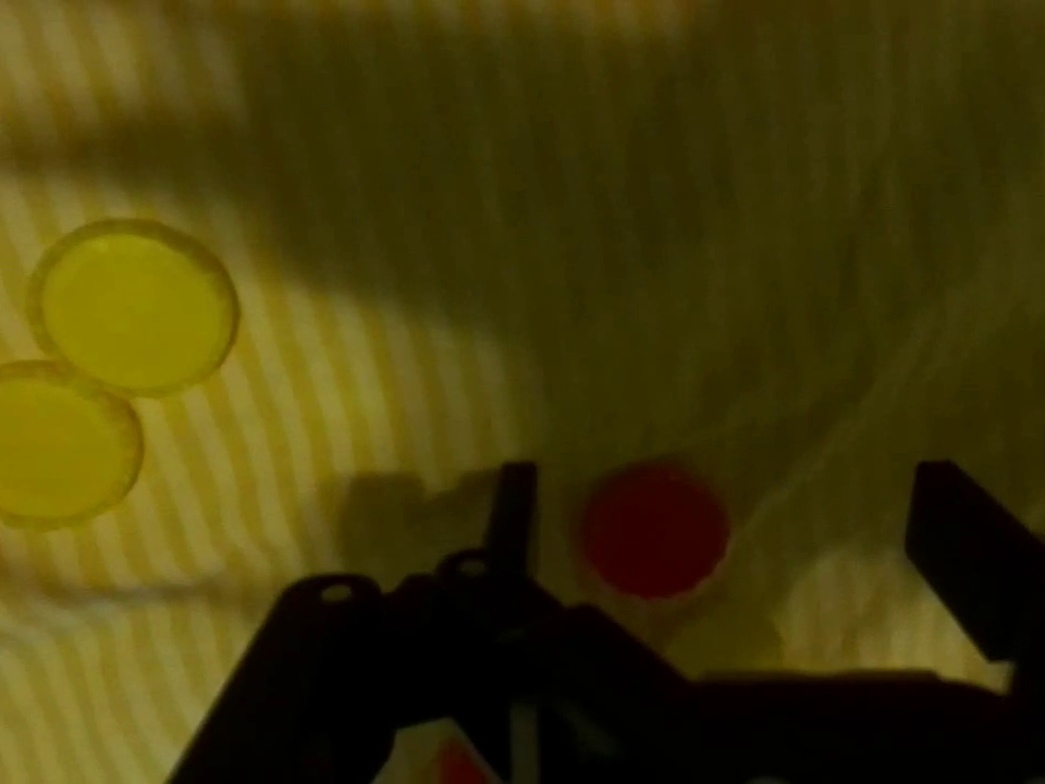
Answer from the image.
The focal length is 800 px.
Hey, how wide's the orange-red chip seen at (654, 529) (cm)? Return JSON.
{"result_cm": 3.4}

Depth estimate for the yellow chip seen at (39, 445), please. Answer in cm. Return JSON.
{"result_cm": 14.5}

